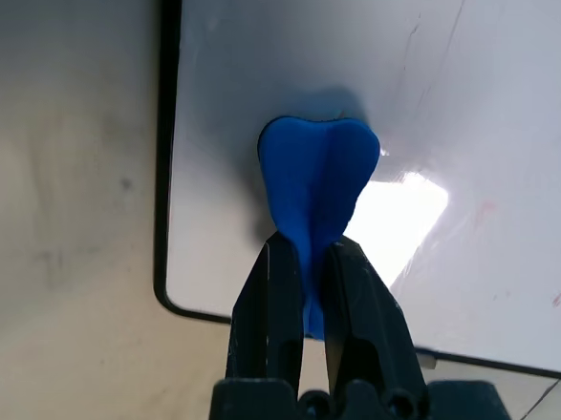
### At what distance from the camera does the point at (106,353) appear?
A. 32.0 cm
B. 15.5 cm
B

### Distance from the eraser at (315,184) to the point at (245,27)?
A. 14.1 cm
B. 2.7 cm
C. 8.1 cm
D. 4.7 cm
D

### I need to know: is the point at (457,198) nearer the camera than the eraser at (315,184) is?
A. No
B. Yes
A

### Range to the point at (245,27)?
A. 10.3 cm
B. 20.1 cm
A

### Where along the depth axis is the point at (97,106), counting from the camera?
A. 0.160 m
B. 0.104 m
B

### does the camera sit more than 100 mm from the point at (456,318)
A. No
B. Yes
B

